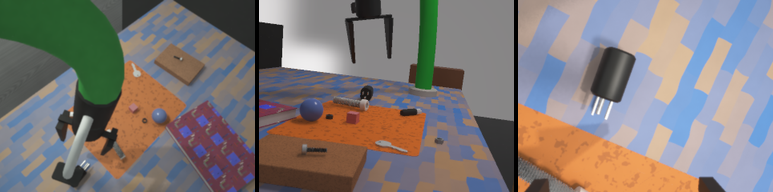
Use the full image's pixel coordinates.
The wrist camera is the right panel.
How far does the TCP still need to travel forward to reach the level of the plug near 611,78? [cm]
8 centimeters
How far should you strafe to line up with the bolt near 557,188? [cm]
6 centimeters left
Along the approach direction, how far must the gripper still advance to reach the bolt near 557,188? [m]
0.07 meters
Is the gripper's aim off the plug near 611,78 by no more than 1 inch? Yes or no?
no
